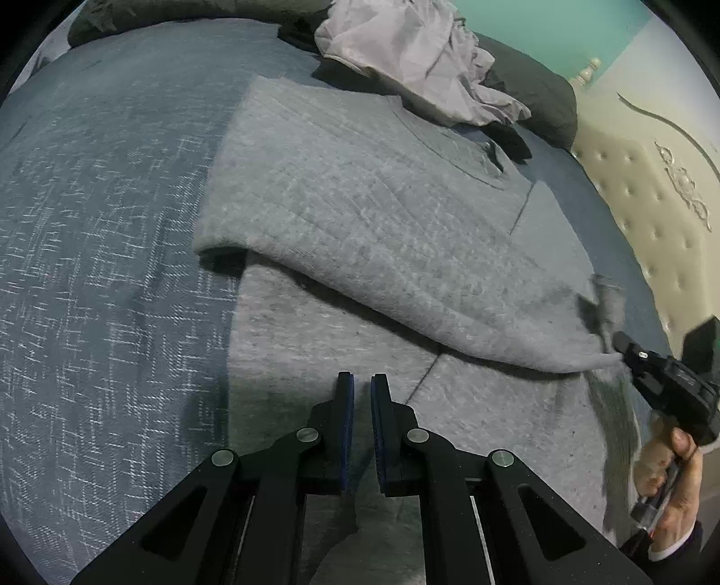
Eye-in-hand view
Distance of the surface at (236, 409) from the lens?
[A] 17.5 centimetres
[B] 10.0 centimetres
[B] 10.0 centimetres
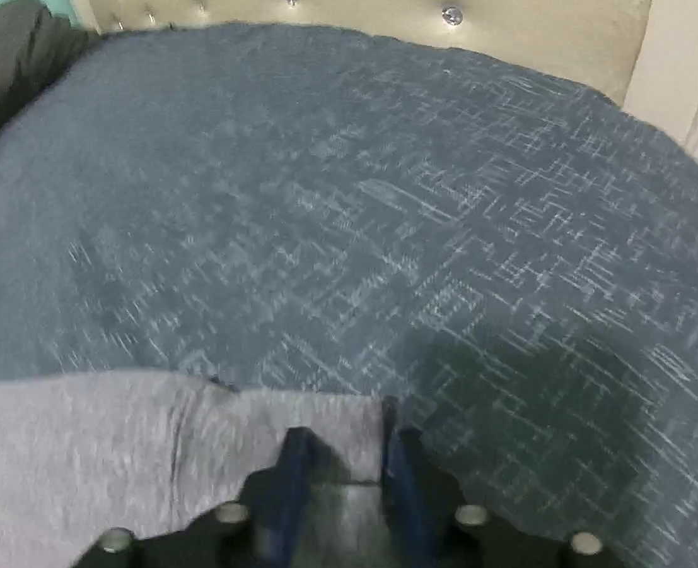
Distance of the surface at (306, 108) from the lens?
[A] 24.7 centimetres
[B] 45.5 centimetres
[A] 24.7 centimetres
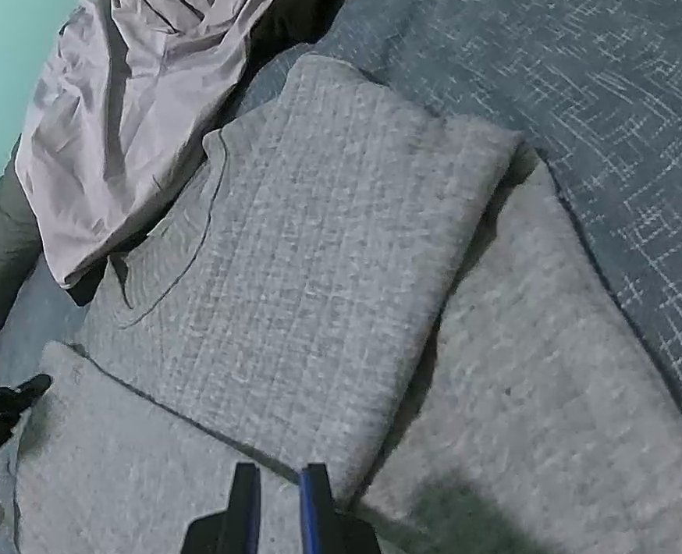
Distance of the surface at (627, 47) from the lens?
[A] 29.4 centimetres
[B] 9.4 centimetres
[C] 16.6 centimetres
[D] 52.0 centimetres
[C] 16.6 centimetres
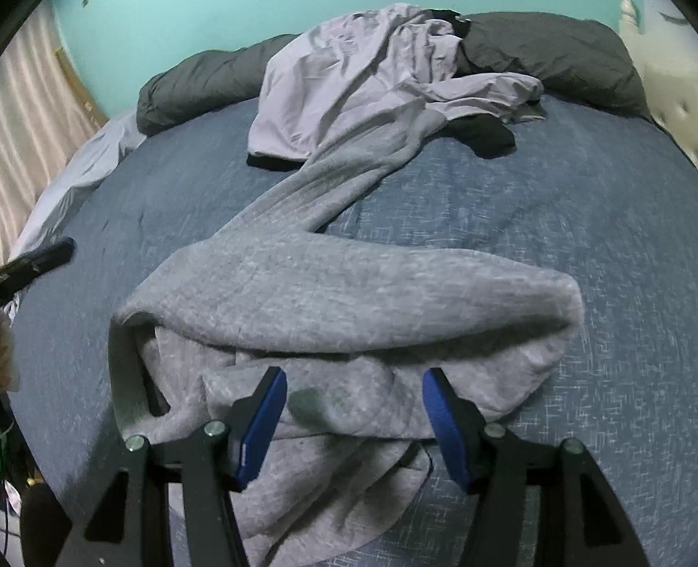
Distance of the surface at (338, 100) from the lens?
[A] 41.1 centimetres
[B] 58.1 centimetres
[A] 41.1 centimetres
